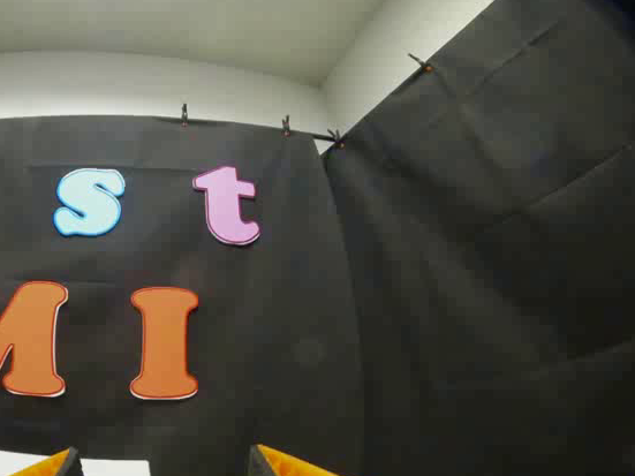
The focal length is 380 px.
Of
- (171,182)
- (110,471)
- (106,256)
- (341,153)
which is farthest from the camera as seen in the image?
(341,153)

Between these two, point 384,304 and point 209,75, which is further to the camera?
point 209,75

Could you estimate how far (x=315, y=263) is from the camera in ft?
3.76

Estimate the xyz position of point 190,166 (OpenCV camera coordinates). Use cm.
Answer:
(-39.5, -27.1, 114.0)

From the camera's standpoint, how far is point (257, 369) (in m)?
0.90

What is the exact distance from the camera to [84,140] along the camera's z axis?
1014 mm

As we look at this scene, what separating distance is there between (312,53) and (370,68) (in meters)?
0.55

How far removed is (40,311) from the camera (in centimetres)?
68.7

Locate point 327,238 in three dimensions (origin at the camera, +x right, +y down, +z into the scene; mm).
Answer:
(35, -1, 1222)

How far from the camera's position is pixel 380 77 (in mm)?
2189

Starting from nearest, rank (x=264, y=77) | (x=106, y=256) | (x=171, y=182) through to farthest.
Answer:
1. (x=106, y=256)
2. (x=171, y=182)
3. (x=264, y=77)

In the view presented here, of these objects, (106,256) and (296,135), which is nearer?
(106,256)

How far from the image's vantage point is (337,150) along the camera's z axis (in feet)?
5.05

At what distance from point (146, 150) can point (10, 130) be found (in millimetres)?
490

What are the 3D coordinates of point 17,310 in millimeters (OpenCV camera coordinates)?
(-704, 188, 654)

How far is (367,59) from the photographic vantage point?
7.667 feet

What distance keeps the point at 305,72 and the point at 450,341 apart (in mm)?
2644

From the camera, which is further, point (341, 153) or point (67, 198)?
point (341, 153)

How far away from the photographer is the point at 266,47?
97.55 inches

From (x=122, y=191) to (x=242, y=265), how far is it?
1.415 feet

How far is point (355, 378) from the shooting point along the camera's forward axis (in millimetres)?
1000

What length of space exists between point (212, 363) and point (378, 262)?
2.007ft
